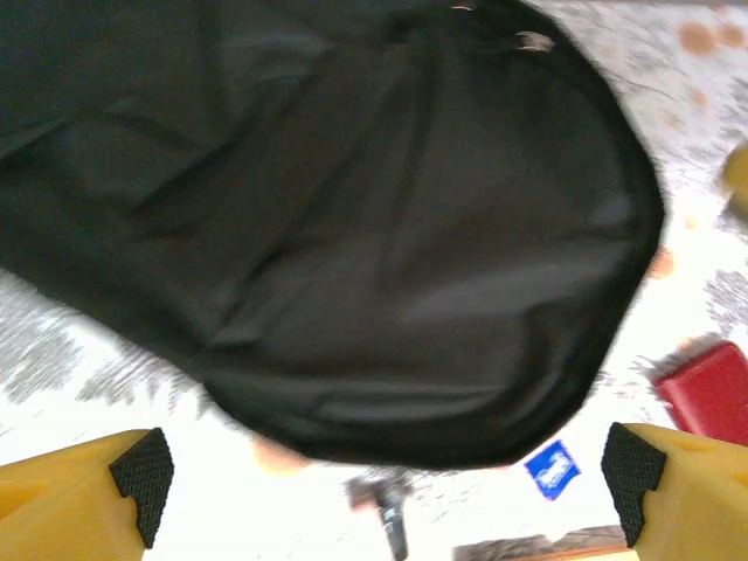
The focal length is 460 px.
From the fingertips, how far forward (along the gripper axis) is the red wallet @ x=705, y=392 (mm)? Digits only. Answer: 195
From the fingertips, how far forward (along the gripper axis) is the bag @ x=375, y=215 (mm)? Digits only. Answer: 192
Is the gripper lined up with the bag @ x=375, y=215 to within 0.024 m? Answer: yes
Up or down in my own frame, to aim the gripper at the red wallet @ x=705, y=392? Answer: down
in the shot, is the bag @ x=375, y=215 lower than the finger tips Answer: no
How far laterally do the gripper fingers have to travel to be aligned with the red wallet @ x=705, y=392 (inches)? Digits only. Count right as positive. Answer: 9.4
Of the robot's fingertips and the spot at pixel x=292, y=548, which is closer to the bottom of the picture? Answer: the spot at pixel x=292, y=548
